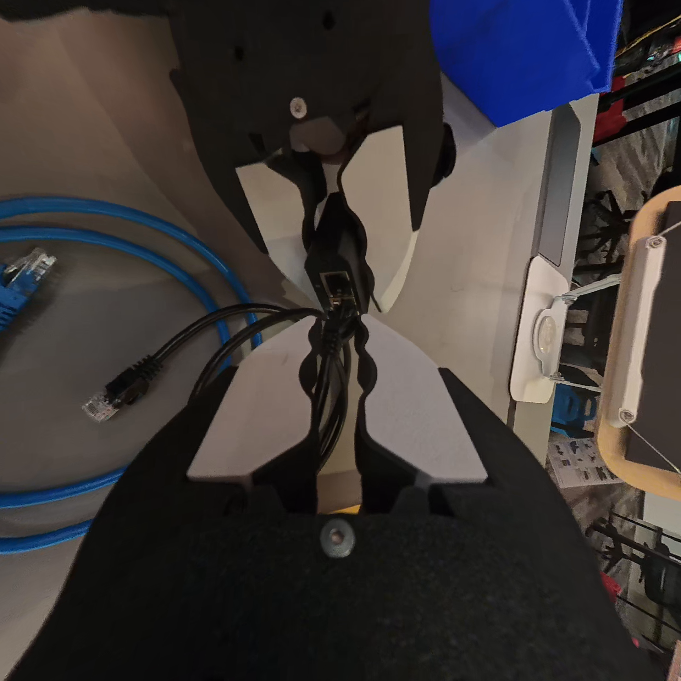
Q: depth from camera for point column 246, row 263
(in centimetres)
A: Maybe 20 centimetres.
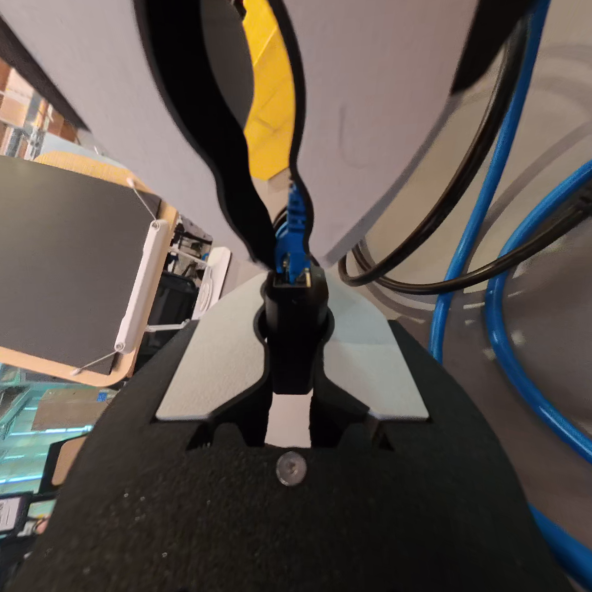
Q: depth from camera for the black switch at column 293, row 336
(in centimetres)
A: Maybe 9 centimetres.
